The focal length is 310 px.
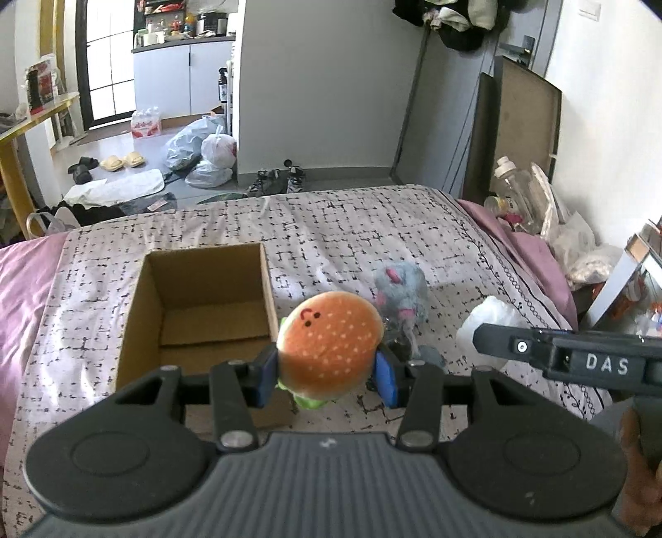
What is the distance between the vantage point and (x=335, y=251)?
526mm

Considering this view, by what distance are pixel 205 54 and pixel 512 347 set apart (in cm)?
263.9

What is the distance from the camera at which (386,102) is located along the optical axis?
56.89 inches

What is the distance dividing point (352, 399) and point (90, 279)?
1.507 ft

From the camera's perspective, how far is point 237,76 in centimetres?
115.7

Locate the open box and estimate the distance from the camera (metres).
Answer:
(198,306), 0.393 metres

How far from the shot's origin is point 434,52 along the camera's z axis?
1.177 m

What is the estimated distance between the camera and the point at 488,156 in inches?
27.82

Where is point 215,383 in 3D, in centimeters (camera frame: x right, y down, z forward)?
(-3.3, 3.2, 8.4)

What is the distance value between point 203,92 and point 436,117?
1839mm

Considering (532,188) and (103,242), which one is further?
(532,188)

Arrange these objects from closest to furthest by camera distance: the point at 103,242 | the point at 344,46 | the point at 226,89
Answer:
1. the point at 103,242
2. the point at 344,46
3. the point at 226,89

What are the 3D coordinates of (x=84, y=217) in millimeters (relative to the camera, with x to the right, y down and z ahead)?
(-1052, -255, 1012)

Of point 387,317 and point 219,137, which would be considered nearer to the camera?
point 387,317

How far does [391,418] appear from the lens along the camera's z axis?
0.312 m

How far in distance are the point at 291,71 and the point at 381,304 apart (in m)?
1.271

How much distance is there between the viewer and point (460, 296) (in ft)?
1.576

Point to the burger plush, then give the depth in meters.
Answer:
(328, 341), 0.134 meters

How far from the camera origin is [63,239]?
45.1 cm
